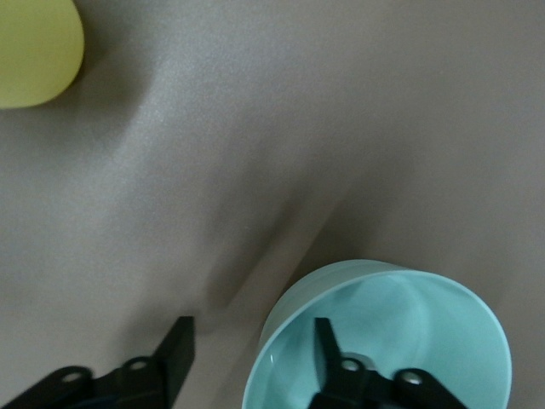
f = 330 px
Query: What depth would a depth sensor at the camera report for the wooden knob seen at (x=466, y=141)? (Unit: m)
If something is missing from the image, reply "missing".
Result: missing
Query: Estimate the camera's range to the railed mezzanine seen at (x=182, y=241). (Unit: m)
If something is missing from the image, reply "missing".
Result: missing
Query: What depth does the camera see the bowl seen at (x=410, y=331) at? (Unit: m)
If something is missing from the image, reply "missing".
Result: 0.183 metres
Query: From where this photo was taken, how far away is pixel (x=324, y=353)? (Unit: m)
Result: 0.125 metres
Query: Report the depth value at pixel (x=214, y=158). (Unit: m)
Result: 0.152 metres
